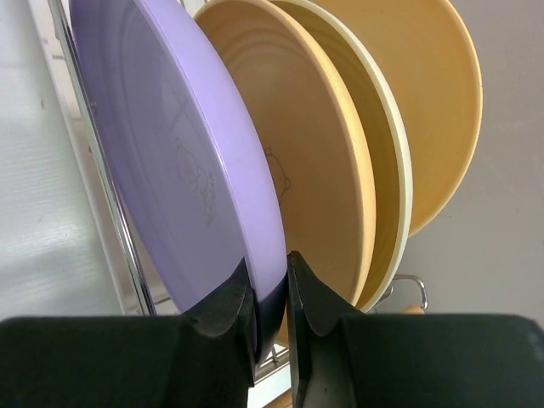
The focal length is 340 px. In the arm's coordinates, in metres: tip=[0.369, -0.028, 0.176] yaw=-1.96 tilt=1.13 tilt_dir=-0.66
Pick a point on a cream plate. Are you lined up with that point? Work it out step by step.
Cream plate: pixel (393, 204)
Spot straight below the gripper: (171, 266)
Error right in the image ≈ 0.037 m
Error up in the image ≈ 0.021 m
Image right, in the arm's axes = (cos(yaw), sin(yaw)) = (cos(-1.96), sin(-1.96)) = (-0.379, -0.925)
Image up, in the arm's axes = (-sin(yaw), cos(yaw)) = (0.925, -0.379)
Move = error right × image right + error up × image up = 0.037 × (-0.379, -0.925) + 0.021 × (0.925, -0.379) = (0.005, -0.042) m
Target = tip + move = (0.369, -0.028) + (0.005, -0.042) = (0.374, -0.070) m
Length of the move = √(0.005² + (-0.042)²) = 0.042 m
Lined up (within 0.02 m)? 0.042 ≥ 0.02, so no
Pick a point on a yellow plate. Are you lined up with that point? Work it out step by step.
Yellow plate: pixel (314, 170)
Spot straight below the gripper: (171, 266)
Error right in the image ≈ 0.017 m
Error up in the image ≈ 0.040 m
Image right, in the arm's axes = (cos(yaw), sin(yaw)) = (cos(-1.96), sin(-1.96)) = (-0.379, -0.925)
Image up, in the arm's axes = (-sin(yaw), cos(yaw)) = (0.925, -0.379)
Move = error right × image right + error up × image up = 0.017 × (-0.379, -0.925) + 0.040 × (0.925, -0.379) = (0.031, -0.031) m
Target = tip + move = (0.369, -0.028) + (0.031, -0.031) = (0.400, -0.059) m
Length of the move = √(0.031² + (-0.031)²) = 0.044 m
Lined up (within 0.02 m)? 0.044 ≥ 0.02, so no
